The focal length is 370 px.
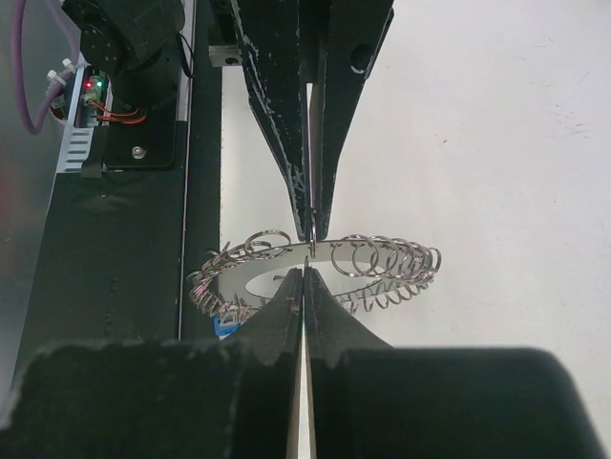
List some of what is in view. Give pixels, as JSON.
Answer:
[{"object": "wide flat grey metal keyring", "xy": [334, 251]}]

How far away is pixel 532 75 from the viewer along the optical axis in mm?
522

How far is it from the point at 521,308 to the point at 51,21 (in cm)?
63.7

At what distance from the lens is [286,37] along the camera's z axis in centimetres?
11.5

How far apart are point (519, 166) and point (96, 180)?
48.3 cm

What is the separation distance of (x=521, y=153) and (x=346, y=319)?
46.9 centimetres

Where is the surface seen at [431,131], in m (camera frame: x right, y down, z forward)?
(0.154, -0.128, 0.460)

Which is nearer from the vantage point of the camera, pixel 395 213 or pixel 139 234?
pixel 139 234

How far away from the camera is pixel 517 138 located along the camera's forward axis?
473 millimetres

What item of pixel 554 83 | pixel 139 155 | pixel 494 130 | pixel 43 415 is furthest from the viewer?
pixel 554 83

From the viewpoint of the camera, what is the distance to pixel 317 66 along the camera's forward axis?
12.9 cm

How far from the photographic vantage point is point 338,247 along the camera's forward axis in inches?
6.87

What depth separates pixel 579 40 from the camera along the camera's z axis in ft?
1.851

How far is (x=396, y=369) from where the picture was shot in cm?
3.2

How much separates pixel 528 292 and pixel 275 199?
287 mm

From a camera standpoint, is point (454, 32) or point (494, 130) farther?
point (454, 32)

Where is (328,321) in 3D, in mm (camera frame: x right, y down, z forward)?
(5, 21, 92)

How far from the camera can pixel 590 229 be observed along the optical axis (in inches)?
17.07
